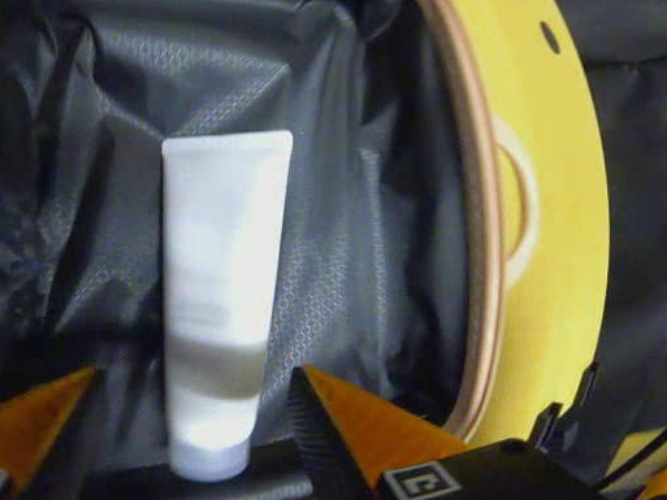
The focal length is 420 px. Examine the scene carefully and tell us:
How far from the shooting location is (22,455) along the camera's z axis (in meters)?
0.065

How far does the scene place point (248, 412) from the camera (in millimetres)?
152

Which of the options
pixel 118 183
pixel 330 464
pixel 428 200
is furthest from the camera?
pixel 428 200

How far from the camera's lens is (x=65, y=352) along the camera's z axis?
0.134 meters

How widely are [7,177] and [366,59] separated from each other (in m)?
0.188

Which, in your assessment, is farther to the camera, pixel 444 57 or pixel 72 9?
pixel 444 57

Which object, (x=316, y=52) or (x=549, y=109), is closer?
(x=316, y=52)

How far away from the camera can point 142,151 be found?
0.150 meters

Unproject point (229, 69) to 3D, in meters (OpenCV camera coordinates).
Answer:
(-0.044, -0.095, 0.168)

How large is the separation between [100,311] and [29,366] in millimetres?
40

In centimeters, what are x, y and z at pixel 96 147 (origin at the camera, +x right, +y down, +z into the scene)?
(-9.3, -4.6, 13.9)

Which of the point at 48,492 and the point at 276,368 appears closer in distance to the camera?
the point at 48,492

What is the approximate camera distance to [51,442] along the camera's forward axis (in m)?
0.075

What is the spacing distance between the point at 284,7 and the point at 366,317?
0.625ft

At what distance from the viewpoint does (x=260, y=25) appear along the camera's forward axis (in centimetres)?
17.6

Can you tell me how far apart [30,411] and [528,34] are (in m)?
0.579

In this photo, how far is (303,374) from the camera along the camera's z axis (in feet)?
0.481

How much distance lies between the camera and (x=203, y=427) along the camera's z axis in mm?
146

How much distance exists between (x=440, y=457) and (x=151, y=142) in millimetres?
164

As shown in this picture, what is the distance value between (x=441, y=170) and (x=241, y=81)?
10.6 centimetres

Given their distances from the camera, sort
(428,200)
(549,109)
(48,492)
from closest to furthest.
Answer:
1. (48,492)
2. (428,200)
3. (549,109)

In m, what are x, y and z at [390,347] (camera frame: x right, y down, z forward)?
(0.034, 0.060, 0.222)

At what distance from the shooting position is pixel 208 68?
0.163 metres
